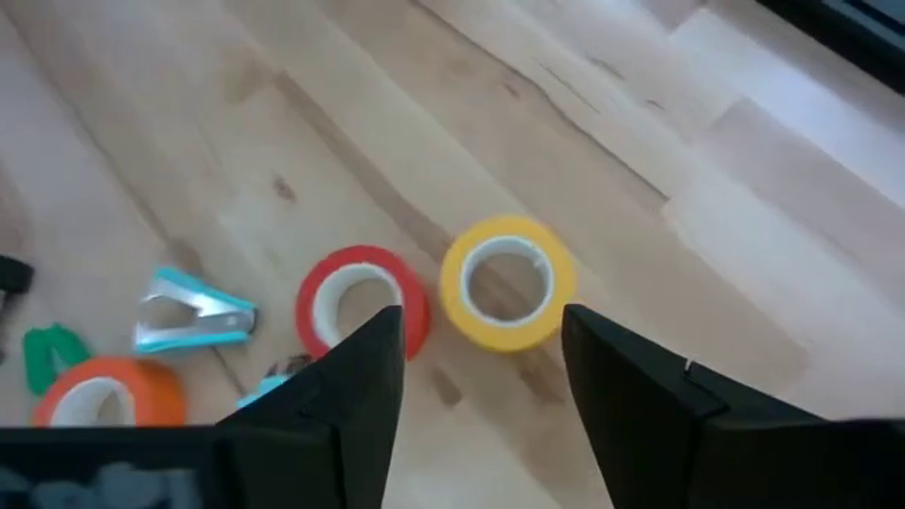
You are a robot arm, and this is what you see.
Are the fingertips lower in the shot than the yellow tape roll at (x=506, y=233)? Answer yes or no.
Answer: yes
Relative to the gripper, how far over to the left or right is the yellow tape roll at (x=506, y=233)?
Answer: 18 mm to the right
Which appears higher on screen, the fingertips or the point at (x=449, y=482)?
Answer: the fingertips
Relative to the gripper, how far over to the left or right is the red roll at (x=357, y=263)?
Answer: 56 mm to the left
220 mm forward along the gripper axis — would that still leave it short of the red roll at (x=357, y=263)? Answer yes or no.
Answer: no
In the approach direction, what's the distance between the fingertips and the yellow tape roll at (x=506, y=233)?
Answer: 122 mm
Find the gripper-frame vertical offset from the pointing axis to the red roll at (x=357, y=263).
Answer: 28 mm down
